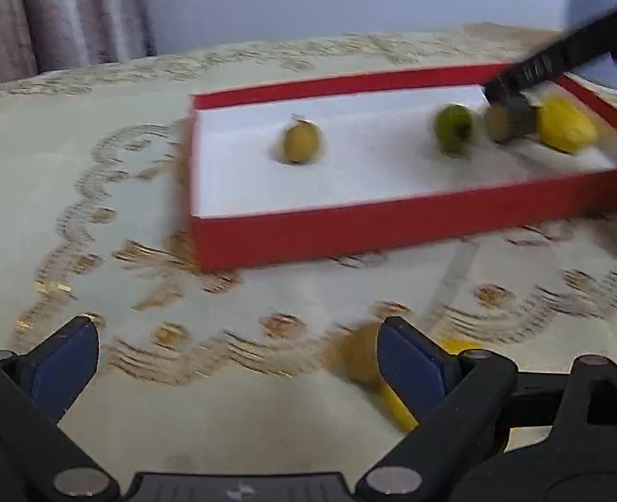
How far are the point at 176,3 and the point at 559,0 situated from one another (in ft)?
3.10

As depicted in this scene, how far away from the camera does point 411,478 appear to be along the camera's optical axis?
0.07m

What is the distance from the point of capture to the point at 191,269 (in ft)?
0.93

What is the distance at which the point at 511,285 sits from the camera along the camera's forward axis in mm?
262

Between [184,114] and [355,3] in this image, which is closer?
[184,114]

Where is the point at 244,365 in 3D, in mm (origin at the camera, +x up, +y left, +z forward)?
(-50, 27, 229)

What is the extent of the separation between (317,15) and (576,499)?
125.6 centimetres

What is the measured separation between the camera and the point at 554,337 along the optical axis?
0.23 metres

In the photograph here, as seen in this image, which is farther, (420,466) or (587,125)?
(587,125)

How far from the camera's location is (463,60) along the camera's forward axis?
553 millimetres

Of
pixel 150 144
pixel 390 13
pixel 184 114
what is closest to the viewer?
pixel 150 144

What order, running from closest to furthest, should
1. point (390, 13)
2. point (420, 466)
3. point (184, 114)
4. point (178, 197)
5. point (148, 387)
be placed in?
point (420, 466) < point (148, 387) < point (178, 197) < point (184, 114) < point (390, 13)

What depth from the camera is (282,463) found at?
0.621ft

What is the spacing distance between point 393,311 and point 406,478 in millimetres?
190

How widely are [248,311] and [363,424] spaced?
84 mm

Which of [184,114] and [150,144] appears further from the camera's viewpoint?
[184,114]

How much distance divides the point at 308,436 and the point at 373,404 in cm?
3.0

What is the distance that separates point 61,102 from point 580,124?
1.597 feet

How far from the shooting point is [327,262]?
286 millimetres

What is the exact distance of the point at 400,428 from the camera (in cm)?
20.1

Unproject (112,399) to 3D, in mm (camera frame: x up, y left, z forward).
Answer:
(-65, 82, 212)

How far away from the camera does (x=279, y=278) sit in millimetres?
276

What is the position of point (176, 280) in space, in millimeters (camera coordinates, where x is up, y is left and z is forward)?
(-16, 69, 274)
